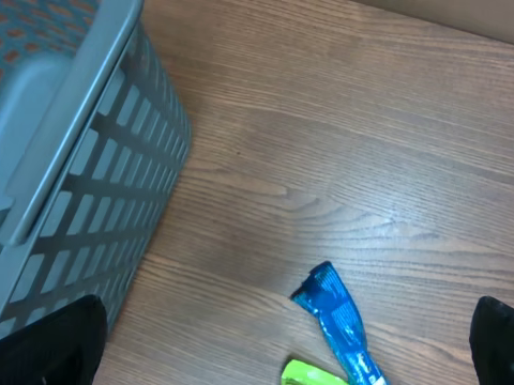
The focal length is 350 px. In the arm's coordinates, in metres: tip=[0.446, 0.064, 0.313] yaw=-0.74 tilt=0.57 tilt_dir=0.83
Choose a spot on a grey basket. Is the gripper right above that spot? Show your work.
Grey basket: at (47, 160)
Going straight down, the gripper lands at: (281, 253)
Offset right in the picture ≈ -0.102 m
Offset up in the picture ≈ 0.052 m
Picture right, in the arm's axes = (cos(yaw), sin(yaw)) = (cos(-0.74), sin(-0.74)) = (0.738, -0.674)
Picture up, in the arm's axes = (-sin(yaw), cos(yaw)) = (0.674, 0.738)
Move = offset right × picture right + offset up × picture up = -0.102 × (0.738, -0.674) + 0.052 × (0.674, 0.738) = (-0.040, 0.107) m
Goal = tip + move = (0.446, 0.064) + (-0.040, 0.107) = (0.406, 0.171) m
Distance to move = √((-0.040)² + 0.107²) = 0.114 m
Lined up (within 0.02 m)? 0.114 ≥ 0.02, so no
